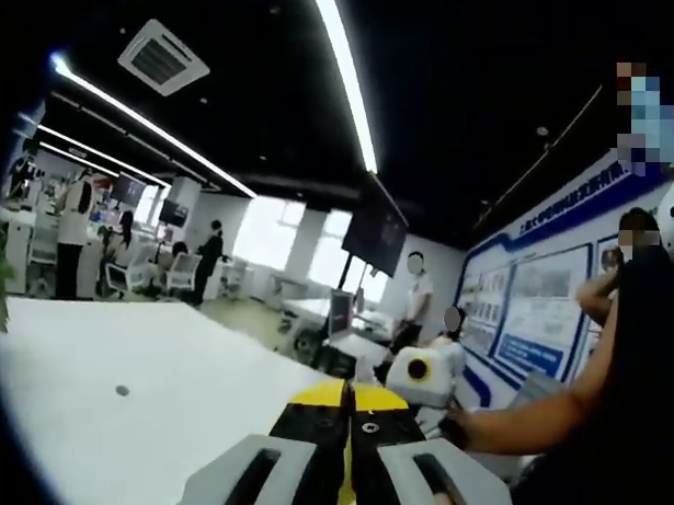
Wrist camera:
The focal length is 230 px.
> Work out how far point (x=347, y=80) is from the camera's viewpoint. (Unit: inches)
52.3 inches
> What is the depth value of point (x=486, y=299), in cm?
244.1 centimetres
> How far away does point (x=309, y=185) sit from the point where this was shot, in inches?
161.6 inches
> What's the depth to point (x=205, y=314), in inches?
111.6 inches
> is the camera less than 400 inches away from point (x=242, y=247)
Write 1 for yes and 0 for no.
1
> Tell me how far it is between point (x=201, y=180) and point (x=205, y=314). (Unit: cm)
398.1 centimetres
